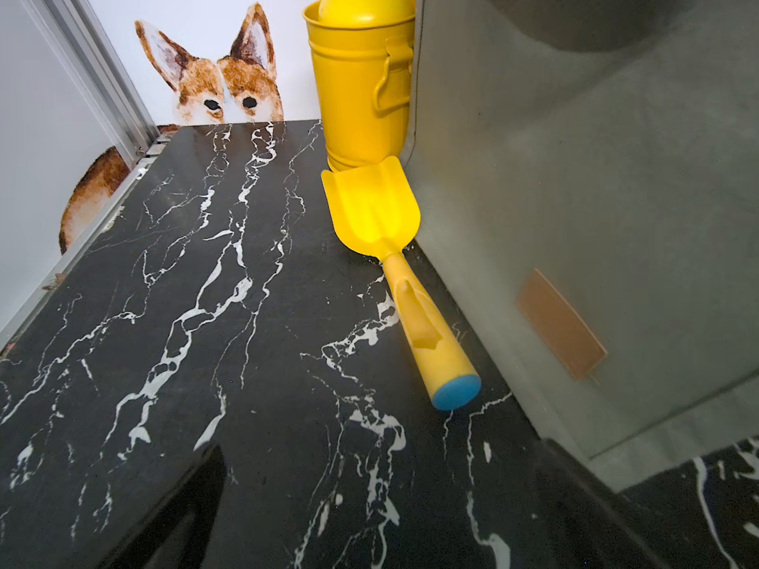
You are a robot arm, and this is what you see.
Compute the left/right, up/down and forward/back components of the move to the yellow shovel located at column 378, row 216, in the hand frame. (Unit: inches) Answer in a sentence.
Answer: The move is 0.1 inches left, 0.7 inches up and 6.9 inches forward.
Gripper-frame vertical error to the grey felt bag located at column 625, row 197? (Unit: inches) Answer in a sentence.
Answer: In the gripper's frame, the vertical correction needed to align with the grey felt bag located at column 625, row 197 is 2.5 inches up.
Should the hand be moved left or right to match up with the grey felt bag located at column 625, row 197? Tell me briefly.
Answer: The grey felt bag located at column 625, row 197? right.
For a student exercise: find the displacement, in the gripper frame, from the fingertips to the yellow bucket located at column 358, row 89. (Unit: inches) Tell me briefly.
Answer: Estimate: 0.6 inches left, 3.9 inches up and 8.2 inches forward.
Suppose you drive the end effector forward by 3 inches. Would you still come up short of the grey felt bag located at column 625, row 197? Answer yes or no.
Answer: No
